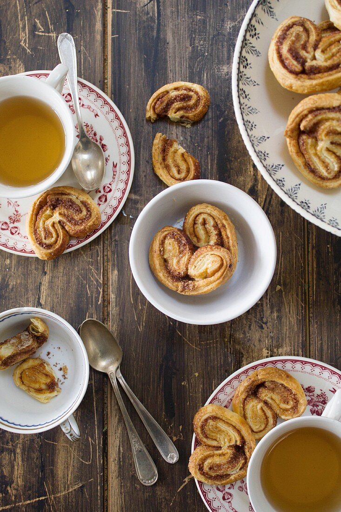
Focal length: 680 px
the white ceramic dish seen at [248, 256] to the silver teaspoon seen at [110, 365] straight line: 0.142 meters
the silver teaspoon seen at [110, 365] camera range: 0.554 meters
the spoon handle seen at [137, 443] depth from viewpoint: 0.552 meters
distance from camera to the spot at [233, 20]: 0.556 meters
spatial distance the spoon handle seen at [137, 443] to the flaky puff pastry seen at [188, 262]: 0.155 meters
